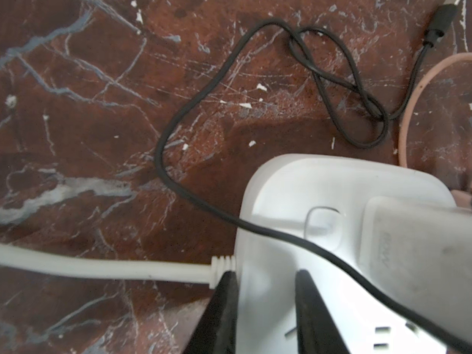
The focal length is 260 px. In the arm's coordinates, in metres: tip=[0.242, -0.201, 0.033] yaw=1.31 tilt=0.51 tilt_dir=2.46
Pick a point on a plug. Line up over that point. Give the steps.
Plug: pixel (445, 13)
Where the gripper would land: (265, 288)
Offset right in the image ≈ 0.106 m
Offset up in the image ≈ 0.115 m
Image right, in the arm's axes = (cos(yaw), sin(yaw)) = (cos(1.31), sin(1.31)) = (0.258, 0.966)
Image up, in the arm's axes = (-sin(yaw), cos(yaw)) = (-0.966, 0.258)
Move = offset right * image right + offset up * image up = 0.106 * (0.258, 0.966) + 0.115 * (-0.966, 0.258) = (-0.084, 0.132) m
Target = tip + move = (0.242, -0.201) + (-0.084, 0.132) = (0.158, -0.069) m
Distance to move = sqrt((-0.084)^2 + 0.132^2) = 0.156 m
Lined up already (within 0.02 m)? 0.156 >= 0.02, so no
